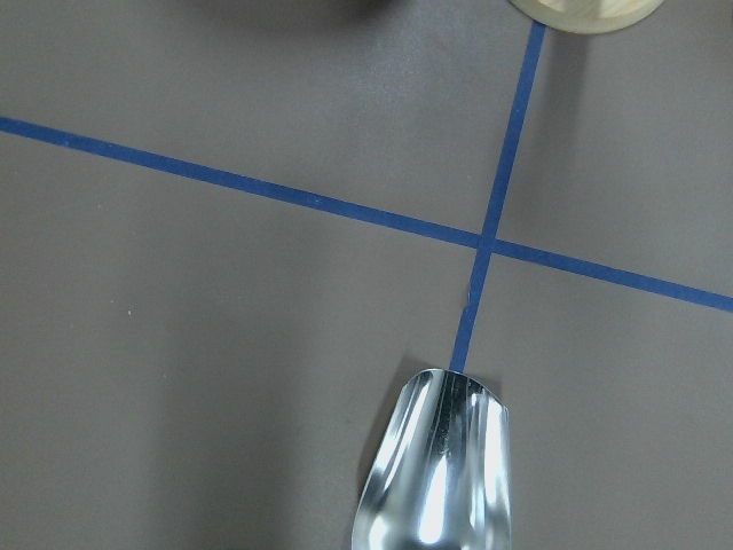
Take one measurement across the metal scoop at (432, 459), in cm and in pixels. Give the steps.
Real span ≈ 8.4 cm
Endpoints: (376, 459), (507, 459)
Span in pixels = 507 - 376 = 131 px
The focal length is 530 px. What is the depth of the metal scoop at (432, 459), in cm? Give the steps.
Depth = focal length × real span / span in pixels = 530 × 8.4 / 131 = 34.0 cm
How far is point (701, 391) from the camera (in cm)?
36.3
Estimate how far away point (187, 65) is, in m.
0.355
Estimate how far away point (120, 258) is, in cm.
34.9
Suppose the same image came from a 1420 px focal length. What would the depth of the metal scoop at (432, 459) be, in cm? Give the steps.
Depth = focal length × real span / span in pixels = 1420 × 8.4 / 131 = 91.1 cm
